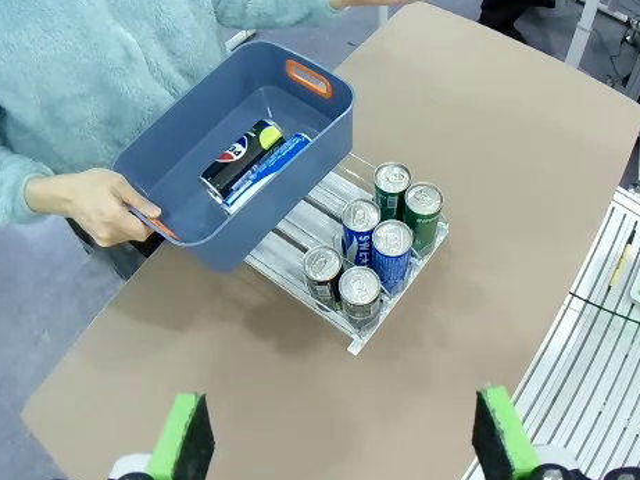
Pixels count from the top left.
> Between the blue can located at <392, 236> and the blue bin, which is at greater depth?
The blue bin
